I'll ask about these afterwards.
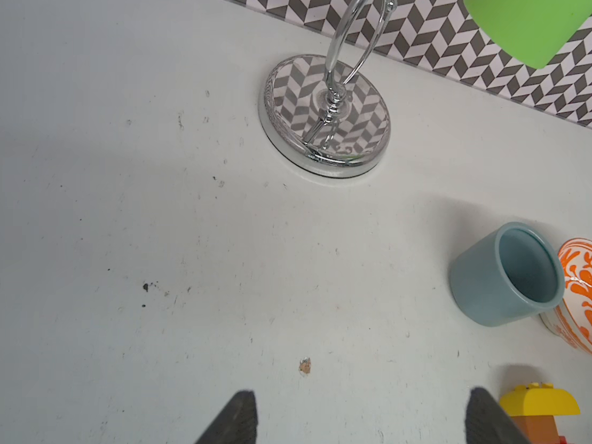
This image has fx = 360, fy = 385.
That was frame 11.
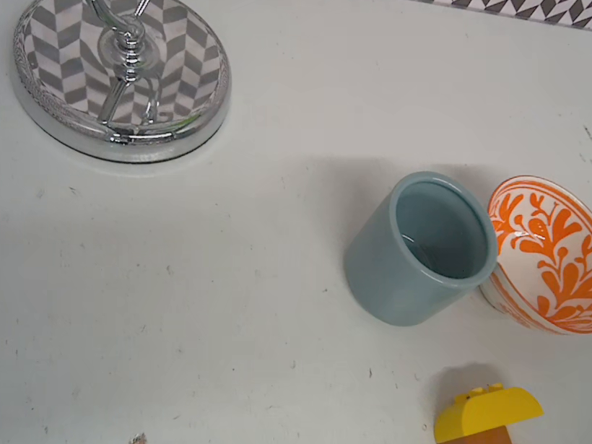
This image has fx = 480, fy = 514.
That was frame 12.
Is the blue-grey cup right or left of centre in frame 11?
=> right
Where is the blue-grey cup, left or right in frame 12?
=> right
